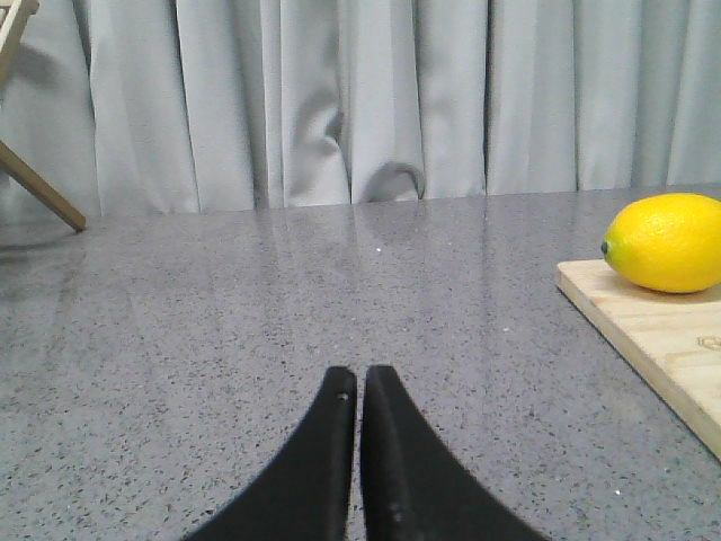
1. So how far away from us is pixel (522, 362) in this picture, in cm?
about 33.0 centimetres
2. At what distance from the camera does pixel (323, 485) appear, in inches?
about 2.8 inches
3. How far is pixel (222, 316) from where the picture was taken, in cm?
about 41.6 centimetres
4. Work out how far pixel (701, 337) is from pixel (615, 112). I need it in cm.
about 47.5 centimetres
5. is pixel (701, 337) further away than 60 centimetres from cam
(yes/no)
no
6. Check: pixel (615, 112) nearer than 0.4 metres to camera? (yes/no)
no
